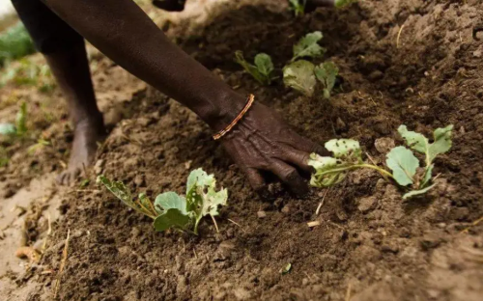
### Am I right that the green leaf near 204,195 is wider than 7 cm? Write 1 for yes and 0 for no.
0

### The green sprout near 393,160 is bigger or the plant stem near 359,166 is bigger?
the green sprout

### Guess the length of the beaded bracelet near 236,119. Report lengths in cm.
7.5 cm

